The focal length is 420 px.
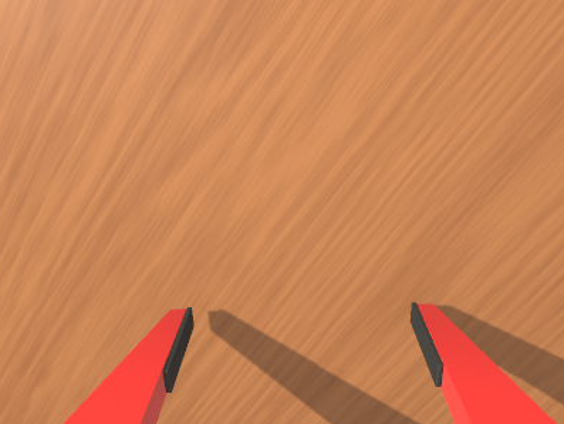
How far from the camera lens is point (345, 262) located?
117mm

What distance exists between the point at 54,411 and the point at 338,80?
138mm

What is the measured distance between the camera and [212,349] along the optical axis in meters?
0.132

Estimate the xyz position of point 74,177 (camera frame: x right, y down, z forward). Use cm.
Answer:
(-5.4, -0.9, 11.1)

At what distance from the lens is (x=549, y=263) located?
114mm

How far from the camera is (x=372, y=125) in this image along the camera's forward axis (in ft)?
0.333

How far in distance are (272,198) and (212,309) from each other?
3.9cm

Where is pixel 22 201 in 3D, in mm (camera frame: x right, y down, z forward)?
(-69, -3, 115)

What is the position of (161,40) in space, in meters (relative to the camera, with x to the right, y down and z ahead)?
(-0.028, -0.040, 0.096)

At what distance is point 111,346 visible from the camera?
0.133 metres

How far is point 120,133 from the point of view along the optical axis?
106mm

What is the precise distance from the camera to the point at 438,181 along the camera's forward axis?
0.106 m

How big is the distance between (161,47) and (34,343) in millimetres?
98

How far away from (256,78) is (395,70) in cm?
3.3

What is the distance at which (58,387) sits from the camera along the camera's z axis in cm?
14.1

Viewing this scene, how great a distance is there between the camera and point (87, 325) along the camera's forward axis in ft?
0.427
